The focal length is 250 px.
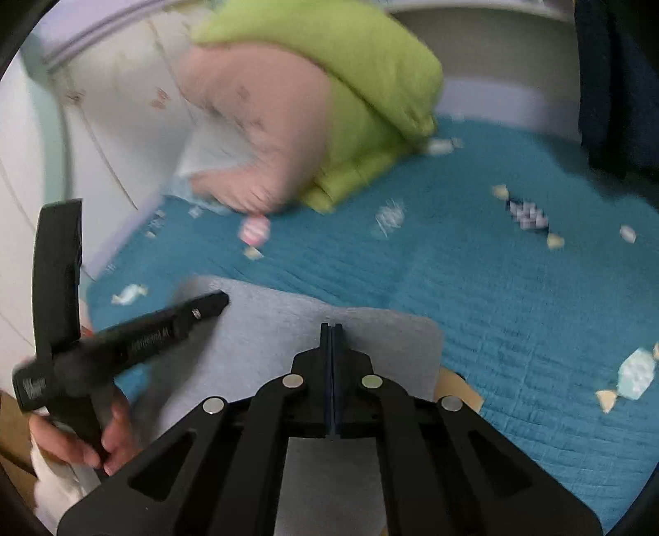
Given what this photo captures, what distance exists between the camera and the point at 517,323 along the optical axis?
0.232 m

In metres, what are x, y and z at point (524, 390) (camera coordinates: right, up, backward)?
(0.203, -0.127, -0.183)

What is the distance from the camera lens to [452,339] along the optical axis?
0.255 meters

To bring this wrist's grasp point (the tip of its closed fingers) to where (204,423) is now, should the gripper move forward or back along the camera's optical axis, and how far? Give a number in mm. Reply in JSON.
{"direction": "back", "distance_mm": 73}

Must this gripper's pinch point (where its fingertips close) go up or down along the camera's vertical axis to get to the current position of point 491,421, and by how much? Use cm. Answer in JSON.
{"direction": "down", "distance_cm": 11.5}

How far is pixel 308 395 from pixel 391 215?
38.6 cm

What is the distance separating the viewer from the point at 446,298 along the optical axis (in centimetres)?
29.0

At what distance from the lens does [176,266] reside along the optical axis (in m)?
0.530

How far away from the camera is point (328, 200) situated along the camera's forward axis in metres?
0.478

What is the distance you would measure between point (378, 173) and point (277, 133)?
0.761 ft

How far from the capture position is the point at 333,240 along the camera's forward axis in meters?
0.424

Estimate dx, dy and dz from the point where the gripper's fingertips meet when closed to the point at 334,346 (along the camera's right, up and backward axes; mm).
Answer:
(1, 2, 22)

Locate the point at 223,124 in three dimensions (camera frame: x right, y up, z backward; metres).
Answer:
(-0.257, 0.347, -0.502)

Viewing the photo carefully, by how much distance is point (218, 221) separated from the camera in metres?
0.597

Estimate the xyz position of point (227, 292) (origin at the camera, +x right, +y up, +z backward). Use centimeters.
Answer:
(-8.7, -2.1, -20.4)

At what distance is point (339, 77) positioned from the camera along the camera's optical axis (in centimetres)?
35.1

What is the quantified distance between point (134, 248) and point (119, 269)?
3.81 inches

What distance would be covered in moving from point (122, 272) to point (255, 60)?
732 mm

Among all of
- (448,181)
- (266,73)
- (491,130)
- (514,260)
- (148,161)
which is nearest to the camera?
(514,260)

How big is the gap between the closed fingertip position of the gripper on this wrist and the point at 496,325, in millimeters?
225

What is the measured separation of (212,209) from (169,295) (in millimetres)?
303

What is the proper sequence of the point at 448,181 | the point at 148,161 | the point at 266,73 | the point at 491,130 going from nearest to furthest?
the point at 266,73 < the point at 448,181 < the point at 491,130 < the point at 148,161

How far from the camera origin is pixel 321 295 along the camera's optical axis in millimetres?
358

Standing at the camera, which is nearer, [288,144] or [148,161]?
[288,144]

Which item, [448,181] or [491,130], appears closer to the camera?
[448,181]

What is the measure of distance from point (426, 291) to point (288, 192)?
0.301m

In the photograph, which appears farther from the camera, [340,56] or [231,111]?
[231,111]
